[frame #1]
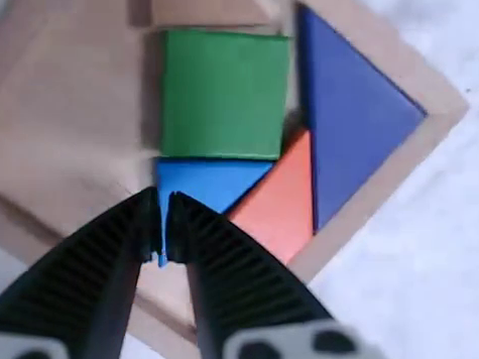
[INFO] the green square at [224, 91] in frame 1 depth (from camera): 5.0 inches
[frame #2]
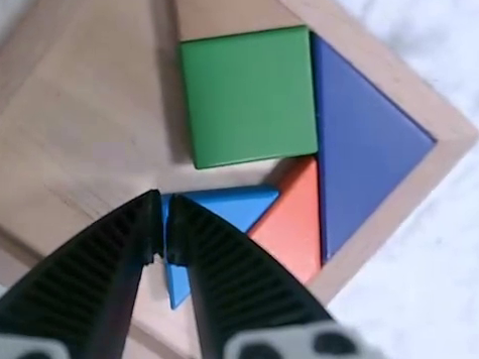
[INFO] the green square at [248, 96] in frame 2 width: 1.4 inches
